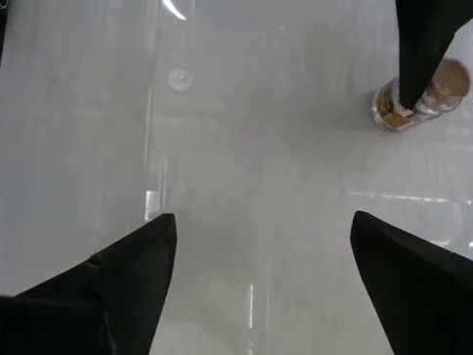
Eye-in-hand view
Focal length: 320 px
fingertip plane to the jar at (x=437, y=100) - 11.9 cm
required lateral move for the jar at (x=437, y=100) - right
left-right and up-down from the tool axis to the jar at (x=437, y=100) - 12.0 cm to the right, 2.8 cm up
